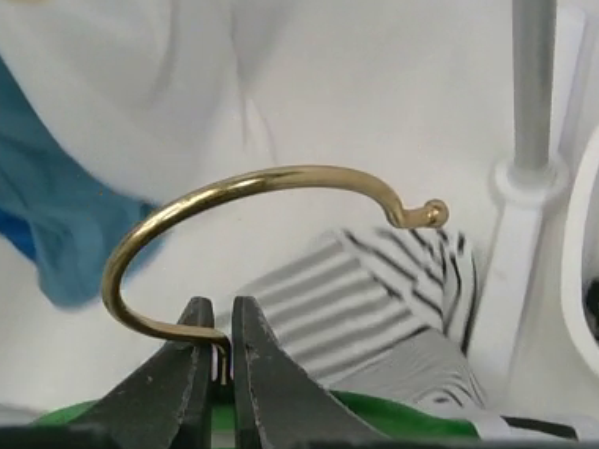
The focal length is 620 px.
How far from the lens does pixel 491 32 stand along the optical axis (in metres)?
0.625

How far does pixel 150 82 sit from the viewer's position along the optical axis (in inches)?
20.06

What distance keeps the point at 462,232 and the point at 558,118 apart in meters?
0.129

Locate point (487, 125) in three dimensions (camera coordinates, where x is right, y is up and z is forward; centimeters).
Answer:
(16.9, 9.0, 57.5)

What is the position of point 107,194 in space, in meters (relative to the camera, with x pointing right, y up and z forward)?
(-0.192, 0.030, 0.604)

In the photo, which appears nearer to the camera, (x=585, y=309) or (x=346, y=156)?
(x=585, y=309)

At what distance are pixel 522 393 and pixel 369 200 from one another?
202mm

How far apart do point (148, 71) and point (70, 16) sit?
9.1 centimetres

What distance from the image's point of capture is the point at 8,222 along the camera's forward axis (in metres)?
0.608

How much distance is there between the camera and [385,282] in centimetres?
52.2

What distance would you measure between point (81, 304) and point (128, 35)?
0.260 meters

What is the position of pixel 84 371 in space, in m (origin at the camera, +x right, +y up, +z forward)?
(-0.196, -0.134, 0.546)

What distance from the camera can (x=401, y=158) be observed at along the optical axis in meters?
0.579

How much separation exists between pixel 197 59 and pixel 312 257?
219 mm

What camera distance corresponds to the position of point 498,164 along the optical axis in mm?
526

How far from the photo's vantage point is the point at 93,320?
1.863 feet

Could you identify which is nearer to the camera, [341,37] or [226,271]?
[226,271]

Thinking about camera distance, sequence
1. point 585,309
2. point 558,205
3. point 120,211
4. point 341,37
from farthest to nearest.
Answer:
point 341,37 > point 120,211 > point 558,205 > point 585,309

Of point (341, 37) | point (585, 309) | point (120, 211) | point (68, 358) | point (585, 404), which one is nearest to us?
point (585, 309)

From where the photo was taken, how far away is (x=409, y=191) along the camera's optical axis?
0.560 m

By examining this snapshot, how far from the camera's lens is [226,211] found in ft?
1.947

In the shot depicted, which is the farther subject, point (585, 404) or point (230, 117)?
point (230, 117)

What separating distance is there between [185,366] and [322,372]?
1.342ft
